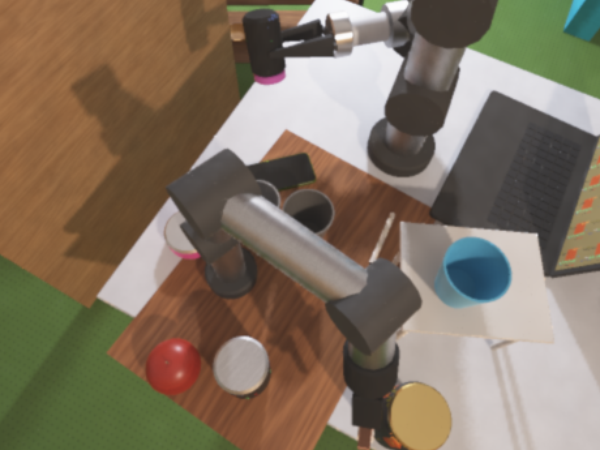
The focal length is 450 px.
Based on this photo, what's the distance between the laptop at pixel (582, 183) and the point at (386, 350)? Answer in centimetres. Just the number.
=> 64.2
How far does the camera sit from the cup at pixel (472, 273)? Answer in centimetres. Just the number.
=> 61.7
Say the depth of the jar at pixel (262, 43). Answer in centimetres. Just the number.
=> 74.6
